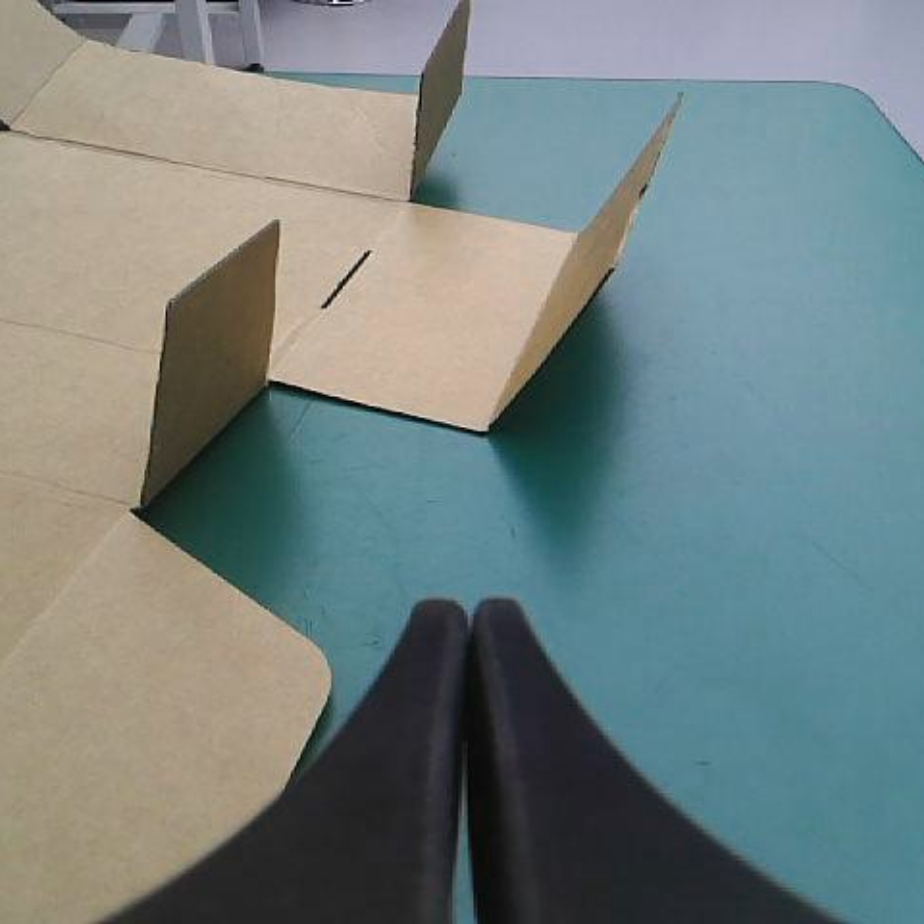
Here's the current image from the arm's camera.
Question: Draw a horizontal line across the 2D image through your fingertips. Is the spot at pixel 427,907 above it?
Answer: No.

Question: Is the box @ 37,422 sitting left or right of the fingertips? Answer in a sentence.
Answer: To reach the box @ 37,422, the hand has to go left.

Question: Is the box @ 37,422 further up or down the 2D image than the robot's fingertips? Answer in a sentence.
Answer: The box @ 37,422 is further up in the 2D image.

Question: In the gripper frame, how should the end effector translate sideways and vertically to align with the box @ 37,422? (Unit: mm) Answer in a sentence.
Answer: To line the gripper up with the box @ 37,422 in its own frame, it should move 176 mm left and 69 mm down.

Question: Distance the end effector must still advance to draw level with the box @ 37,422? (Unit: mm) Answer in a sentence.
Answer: Ignoring sideways offset, the box @ 37,422 is ahead of the fingertips along the gripper's pointing direction by 268 mm.

